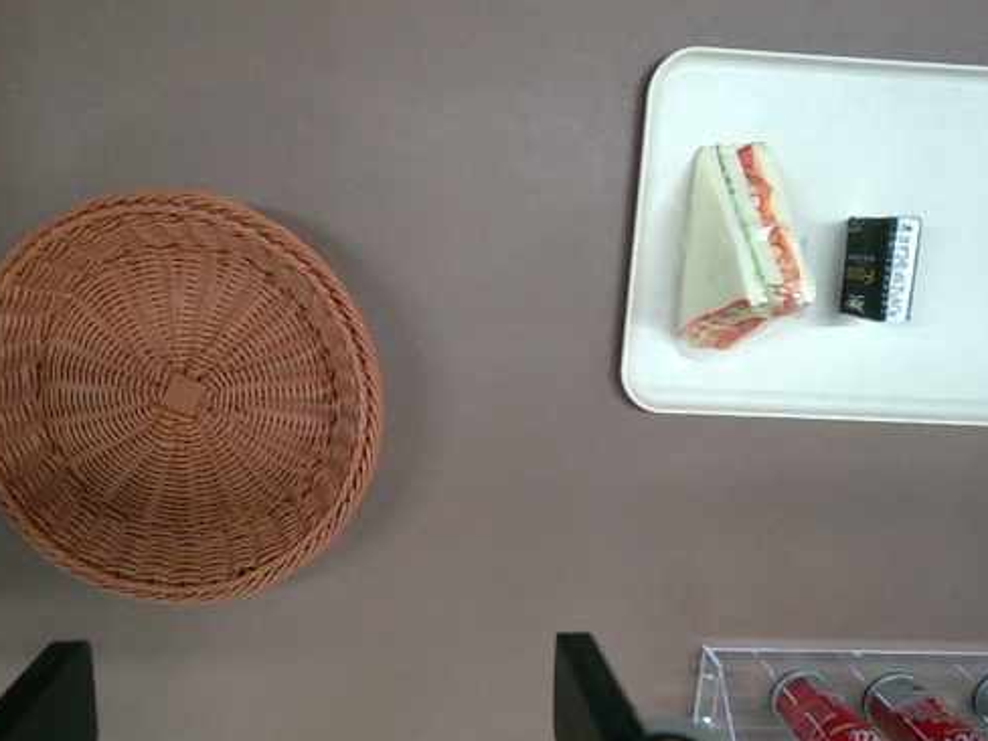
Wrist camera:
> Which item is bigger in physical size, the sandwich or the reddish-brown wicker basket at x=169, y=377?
the reddish-brown wicker basket
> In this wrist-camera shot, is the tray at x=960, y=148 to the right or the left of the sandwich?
right
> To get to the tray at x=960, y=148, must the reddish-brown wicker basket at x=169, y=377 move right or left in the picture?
right
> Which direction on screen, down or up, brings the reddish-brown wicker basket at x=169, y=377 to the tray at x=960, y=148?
up
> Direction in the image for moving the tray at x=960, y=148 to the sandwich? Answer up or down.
down
